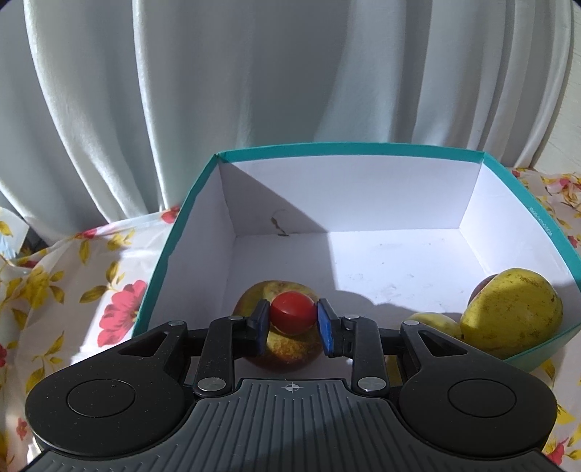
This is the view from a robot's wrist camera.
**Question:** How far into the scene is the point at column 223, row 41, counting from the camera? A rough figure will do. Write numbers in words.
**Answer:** Two hundred eleven millimetres

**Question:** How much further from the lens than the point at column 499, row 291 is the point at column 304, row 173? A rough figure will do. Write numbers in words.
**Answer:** One hundred forty-two millimetres

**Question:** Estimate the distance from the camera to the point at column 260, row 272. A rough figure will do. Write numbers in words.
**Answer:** Two hundred seventy-three millimetres

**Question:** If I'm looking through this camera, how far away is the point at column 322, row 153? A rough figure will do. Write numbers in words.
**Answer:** Two hundred forty-two millimetres

